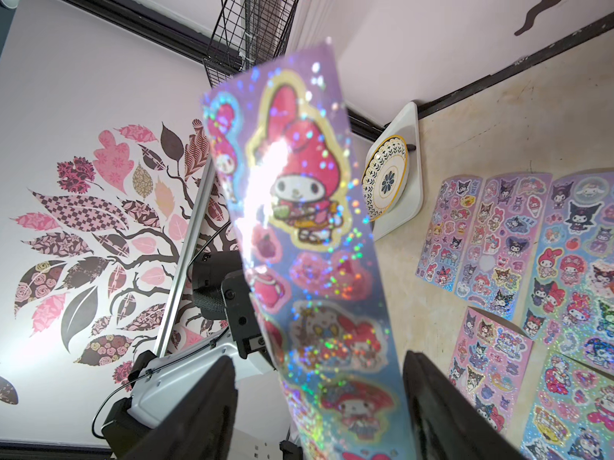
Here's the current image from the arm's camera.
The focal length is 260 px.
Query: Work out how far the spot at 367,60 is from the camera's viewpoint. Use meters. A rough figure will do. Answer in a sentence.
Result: From the viewpoint of this photo, the spot at 367,60 is 0.56 meters away.
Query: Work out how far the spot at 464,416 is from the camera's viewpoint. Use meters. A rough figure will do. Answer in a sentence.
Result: From the viewpoint of this photo, the spot at 464,416 is 0.06 meters away.
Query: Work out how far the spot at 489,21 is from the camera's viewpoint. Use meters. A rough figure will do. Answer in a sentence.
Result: From the viewpoint of this photo, the spot at 489,21 is 0.36 meters away.
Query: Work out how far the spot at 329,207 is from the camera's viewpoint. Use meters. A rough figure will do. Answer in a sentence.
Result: From the viewpoint of this photo, the spot at 329,207 is 0.07 meters away.
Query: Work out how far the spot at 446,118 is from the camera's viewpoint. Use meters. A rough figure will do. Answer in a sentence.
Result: From the viewpoint of this photo, the spot at 446,118 is 0.49 meters away.
